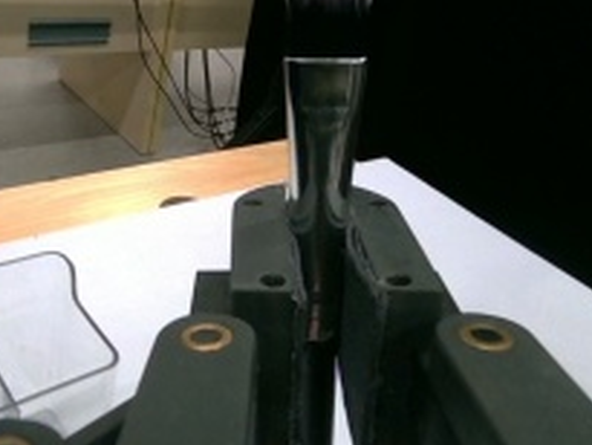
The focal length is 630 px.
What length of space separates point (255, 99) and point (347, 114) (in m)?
1.56

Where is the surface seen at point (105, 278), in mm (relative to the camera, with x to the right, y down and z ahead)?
(-129, 38, 415)

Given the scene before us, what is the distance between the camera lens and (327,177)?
0.292ft

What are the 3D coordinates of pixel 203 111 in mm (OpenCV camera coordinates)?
(-302, -362, 2007)

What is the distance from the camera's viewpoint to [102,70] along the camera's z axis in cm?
186.9

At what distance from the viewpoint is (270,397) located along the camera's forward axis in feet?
0.27

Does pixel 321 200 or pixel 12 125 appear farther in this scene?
pixel 12 125

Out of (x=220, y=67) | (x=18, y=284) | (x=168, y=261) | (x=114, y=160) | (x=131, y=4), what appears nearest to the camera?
(x=18, y=284)

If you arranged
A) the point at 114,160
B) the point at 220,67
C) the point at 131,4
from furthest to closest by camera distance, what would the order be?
the point at 220,67 > the point at 114,160 > the point at 131,4

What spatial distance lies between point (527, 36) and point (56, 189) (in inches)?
42.17

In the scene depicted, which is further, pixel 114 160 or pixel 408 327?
pixel 114 160

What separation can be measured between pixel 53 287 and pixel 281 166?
16.29 inches

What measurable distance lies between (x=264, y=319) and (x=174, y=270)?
0.37 metres

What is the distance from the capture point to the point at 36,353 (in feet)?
0.94

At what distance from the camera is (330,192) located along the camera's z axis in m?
0.09

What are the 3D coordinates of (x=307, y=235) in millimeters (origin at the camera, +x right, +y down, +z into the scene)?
(1, 2, 92)

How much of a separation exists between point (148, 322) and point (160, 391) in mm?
345

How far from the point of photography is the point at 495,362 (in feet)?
0.23

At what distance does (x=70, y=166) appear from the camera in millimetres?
1649

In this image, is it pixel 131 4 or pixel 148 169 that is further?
pixel 131 4

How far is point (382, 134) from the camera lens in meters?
1.63

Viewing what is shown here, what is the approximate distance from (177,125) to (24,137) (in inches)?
18.82

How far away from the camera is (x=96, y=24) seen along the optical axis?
4.914ft
